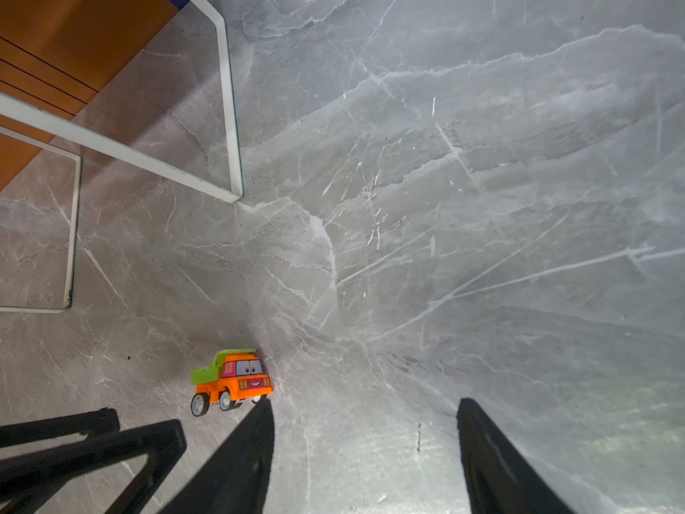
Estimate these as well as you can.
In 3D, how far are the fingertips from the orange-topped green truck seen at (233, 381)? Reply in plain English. I'd put it at 116 mm.
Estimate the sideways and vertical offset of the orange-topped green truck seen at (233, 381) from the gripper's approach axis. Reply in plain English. The gripper should go 78 mm to the left and 59 mm down.
